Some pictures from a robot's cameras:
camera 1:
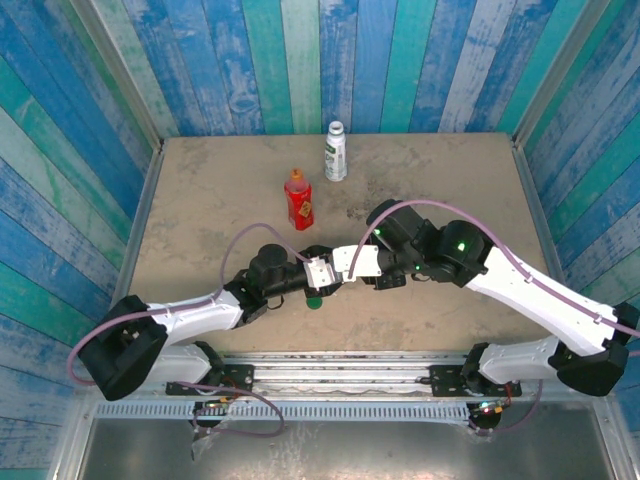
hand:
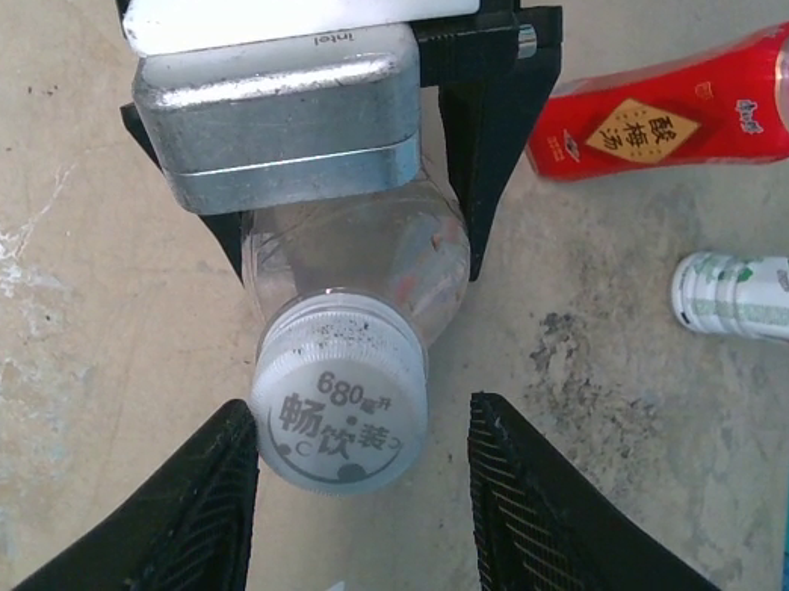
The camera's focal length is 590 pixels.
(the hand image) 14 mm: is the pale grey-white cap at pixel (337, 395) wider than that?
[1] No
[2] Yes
[2]

